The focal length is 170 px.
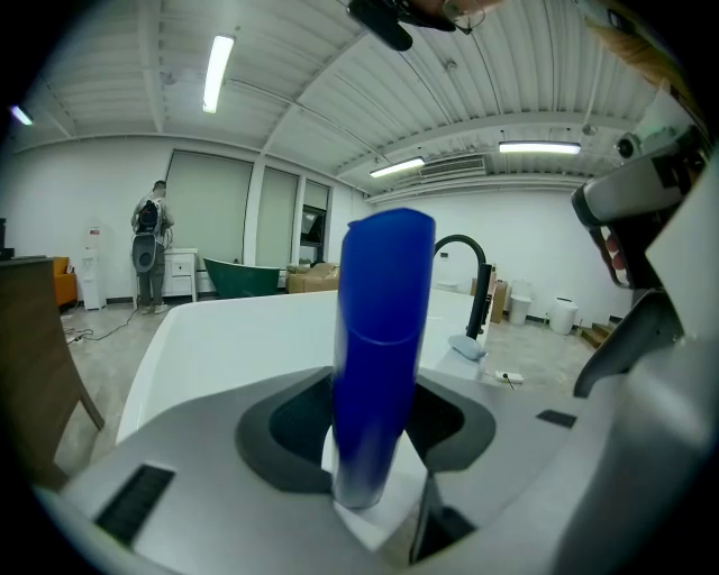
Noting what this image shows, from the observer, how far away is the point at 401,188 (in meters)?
3.899

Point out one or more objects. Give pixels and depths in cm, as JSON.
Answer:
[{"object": "tub", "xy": [225, 331], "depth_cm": 33.2}, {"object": "bottle", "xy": [383, 338], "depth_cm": 7.2}]

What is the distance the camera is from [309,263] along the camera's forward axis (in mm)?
3869

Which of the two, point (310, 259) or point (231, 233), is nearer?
point (231, 233)

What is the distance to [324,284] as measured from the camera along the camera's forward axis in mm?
2395

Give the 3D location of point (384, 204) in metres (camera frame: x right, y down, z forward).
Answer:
(0.645, -2.310, 4.548)

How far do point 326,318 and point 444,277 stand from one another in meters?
3.673

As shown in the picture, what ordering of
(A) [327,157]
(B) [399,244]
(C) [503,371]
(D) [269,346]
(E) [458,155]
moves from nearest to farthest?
(B) [399,244] → (D) [269,346] → (C) [503,371] → (E) [458,155] → (A) [327,157]

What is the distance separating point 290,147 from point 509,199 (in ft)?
14.302

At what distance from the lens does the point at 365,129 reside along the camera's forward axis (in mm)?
2139

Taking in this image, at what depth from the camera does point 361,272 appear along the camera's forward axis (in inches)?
2.88

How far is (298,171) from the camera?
311.9 cm

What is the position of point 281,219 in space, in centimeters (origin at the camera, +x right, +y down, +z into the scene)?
(-167.7, -138.0, 320.6)

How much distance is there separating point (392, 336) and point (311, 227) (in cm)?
418.2

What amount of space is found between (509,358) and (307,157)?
178.92 inches

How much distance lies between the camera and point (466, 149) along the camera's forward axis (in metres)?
2.159

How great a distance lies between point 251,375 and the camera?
0.217 m

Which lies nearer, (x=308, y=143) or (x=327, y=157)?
(x=308, y=143)
